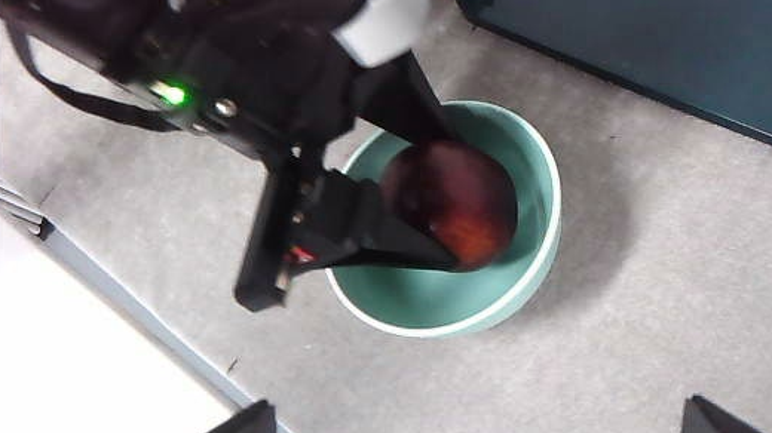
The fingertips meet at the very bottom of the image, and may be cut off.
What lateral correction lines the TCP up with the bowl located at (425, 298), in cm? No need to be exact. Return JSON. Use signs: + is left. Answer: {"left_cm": 3}
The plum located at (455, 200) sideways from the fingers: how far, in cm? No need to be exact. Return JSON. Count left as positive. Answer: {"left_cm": 1}
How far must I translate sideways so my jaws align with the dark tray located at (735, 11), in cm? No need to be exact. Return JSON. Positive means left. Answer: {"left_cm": -13}
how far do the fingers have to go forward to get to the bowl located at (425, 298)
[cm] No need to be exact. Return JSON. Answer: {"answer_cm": 21}
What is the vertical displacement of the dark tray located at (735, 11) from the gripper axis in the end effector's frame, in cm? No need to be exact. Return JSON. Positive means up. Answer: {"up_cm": 7}
